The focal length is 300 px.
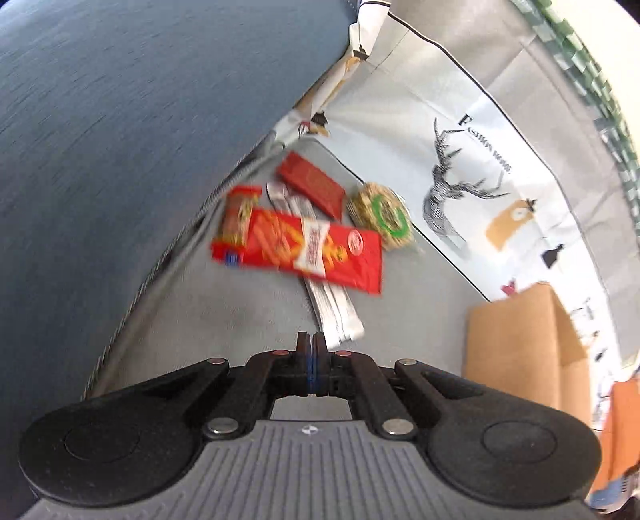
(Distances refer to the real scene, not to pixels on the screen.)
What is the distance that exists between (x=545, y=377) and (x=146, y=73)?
38.0 centimetres

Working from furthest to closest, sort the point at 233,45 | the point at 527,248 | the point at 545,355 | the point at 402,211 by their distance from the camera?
the point at 527,248 > the point at 402,211 > the point at 545,355 > the point at 233,45

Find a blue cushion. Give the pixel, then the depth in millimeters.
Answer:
(140, 140), 81 millimeters

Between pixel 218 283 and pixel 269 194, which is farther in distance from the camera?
pixel 269 194

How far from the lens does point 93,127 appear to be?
6.0cm

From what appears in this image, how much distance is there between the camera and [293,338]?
22.9 centimetres

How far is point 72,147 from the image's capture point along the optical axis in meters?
0.056

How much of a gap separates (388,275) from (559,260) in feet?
1.700

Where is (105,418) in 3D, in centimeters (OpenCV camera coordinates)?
(-5.1, 3.7, 5.3)

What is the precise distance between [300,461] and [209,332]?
0.160 meters

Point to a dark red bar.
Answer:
[312, 184]

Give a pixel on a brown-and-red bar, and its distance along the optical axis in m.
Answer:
(236,216), 0.228 m

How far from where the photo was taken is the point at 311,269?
0.240 metres

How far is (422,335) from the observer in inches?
12.35

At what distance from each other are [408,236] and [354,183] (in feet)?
0.301

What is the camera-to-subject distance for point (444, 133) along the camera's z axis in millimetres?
400

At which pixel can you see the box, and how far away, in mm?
(527, 340), 271 mm

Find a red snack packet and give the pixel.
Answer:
[312,248]

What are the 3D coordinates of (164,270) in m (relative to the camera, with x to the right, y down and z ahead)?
(-0.101, 0.002, 0.187)

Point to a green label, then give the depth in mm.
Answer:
[383,216], 316 mm

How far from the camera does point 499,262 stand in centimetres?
49.6

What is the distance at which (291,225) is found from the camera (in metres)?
0.252

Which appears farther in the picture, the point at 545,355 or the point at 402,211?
the point at 402,211
